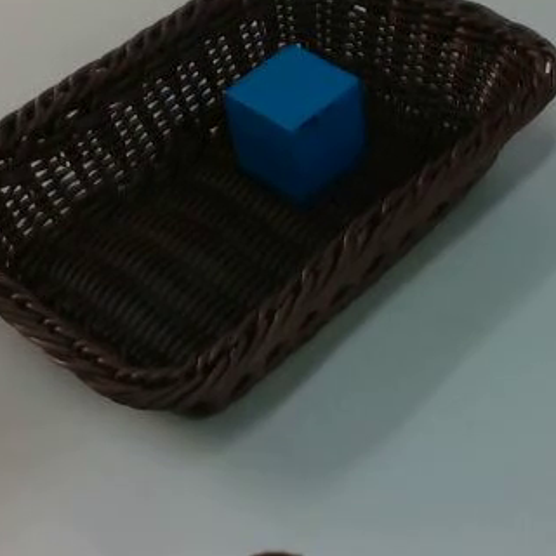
Set the gripper width for the blue cube: how wide is it (inches)? Don't use digits.

Three inches

What's the camera's distance to the basket (inches)? Don't use digits.

Eighteen inches

how far is it the blue cube located at (296, 120) to the basket located at (369, 231)
[inches] Don't use digits.

Three inches

